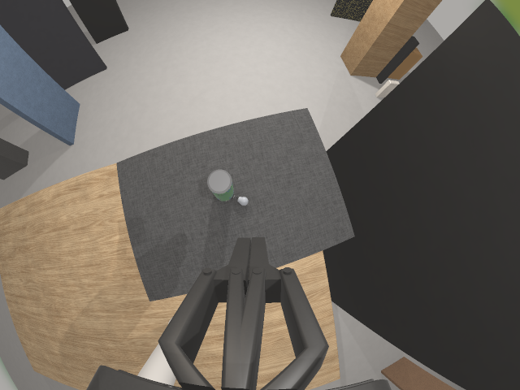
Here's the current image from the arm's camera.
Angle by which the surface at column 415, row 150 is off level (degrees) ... 90 deg
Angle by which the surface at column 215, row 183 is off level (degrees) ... 0 deg
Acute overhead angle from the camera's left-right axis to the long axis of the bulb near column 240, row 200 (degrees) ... 23 deg
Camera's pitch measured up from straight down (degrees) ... 10 deg
